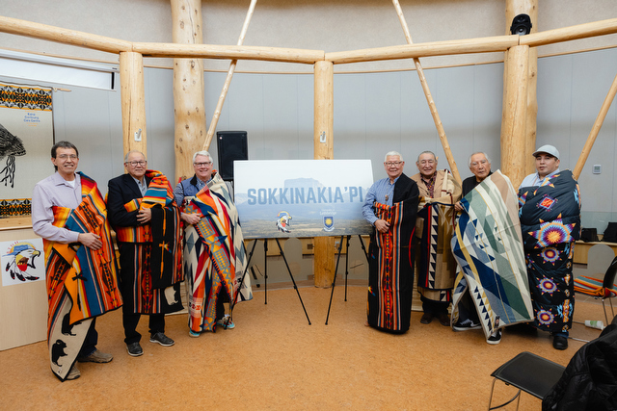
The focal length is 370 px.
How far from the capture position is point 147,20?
4.95 meters

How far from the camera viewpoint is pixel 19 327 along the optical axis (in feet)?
9.28

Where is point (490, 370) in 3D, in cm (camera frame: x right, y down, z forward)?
(121, 110, 246)

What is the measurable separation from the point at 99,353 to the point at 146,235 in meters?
0.89

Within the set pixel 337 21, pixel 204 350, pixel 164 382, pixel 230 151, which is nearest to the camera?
pixel 164 382

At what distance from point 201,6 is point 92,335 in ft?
14.8

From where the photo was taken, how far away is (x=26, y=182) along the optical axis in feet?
13.0

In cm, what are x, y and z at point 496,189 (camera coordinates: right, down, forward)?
(145, -13, 285)

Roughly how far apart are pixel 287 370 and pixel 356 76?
14.0ft

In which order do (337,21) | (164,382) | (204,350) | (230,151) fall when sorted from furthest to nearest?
(337,21) > (230,151) > (204,350) > (164,382)

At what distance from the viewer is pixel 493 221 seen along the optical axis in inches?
111

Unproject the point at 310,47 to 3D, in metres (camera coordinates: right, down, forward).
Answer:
(0.04, -2.33, 5.46)

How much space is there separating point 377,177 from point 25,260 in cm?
426

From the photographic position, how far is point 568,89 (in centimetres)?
472

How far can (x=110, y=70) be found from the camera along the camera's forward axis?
3621mm

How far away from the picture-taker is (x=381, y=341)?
291cm

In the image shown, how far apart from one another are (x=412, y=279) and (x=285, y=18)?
4.26 metres

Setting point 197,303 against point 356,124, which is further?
point 356,124

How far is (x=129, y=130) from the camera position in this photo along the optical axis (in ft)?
11.4

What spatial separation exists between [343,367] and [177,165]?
11.3ft

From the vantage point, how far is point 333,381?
234 centimetres

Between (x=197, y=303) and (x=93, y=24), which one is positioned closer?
(x=197, y=303)

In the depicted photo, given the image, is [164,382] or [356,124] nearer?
[164,382]
